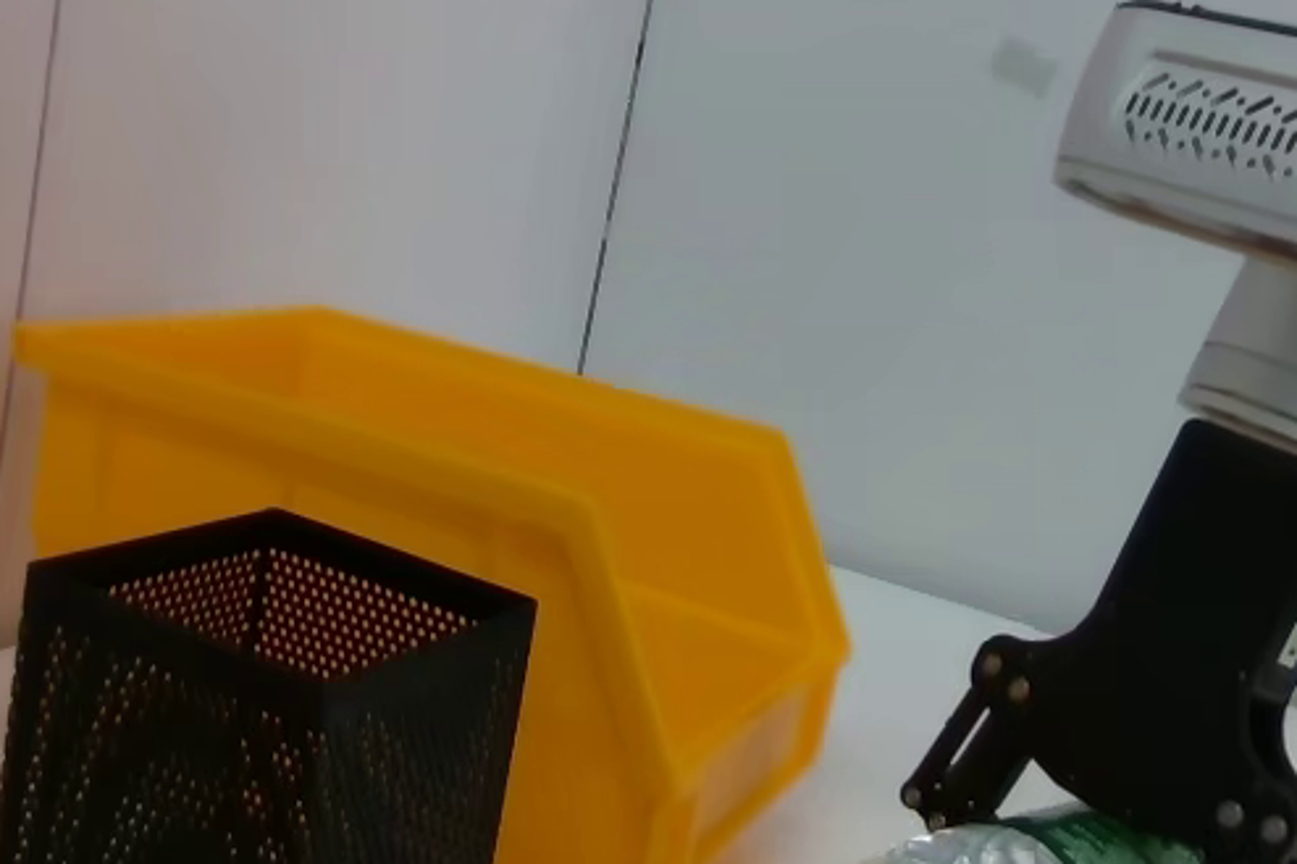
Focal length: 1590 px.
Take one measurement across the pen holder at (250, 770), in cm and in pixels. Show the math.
Actual size ≈ 9.5 cm
Opposite edges: (7, 730), (506, 786)
Size in pixels = √((506 − 7)² + (786 − 730)²) = 502 px
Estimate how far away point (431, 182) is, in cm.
69.9
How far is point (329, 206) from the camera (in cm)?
63.7
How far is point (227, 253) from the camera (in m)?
0.590
